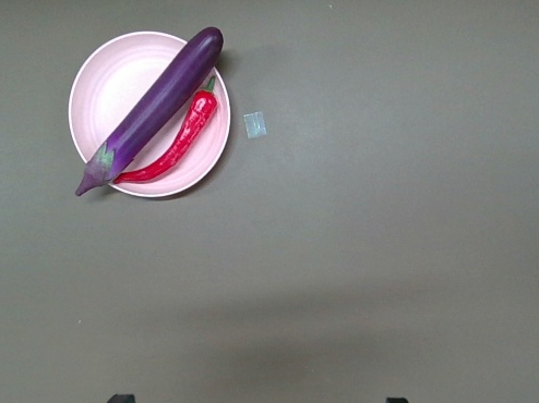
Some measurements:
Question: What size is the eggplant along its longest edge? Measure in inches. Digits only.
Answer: 9.5

